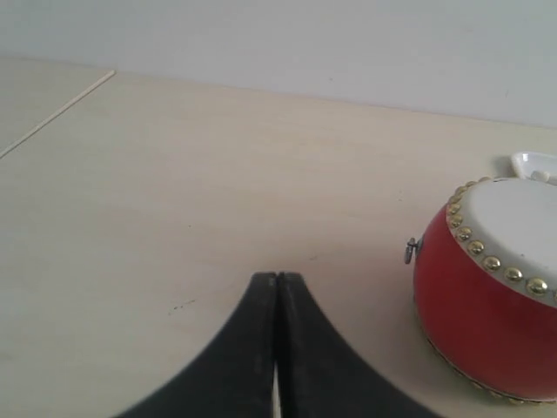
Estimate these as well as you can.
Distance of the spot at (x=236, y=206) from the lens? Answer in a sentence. The image puts the spot at (x=236, y=206) at a depth of 0.429 m.
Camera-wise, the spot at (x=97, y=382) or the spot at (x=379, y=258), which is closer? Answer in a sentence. The spot at (x=97, y=382) and the spot at (x=379, y=258) differ in depth, and the closer of them is the spot at (x=97, y=382).
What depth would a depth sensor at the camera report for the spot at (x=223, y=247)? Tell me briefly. The spot at (x=223, y=247) sits 0.379 m from the camera.
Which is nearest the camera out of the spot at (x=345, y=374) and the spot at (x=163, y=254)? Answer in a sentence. The spot at (x=345, y=374) and the spot at (x=163, y=254) differ in depth, and the closer of them is the spot at (x=345, y=374).
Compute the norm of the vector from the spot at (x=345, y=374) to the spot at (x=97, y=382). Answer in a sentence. The actual distance between the spot at (x=345, y=374) and the spot at (x=97, y=382) is close to 0.251 m.
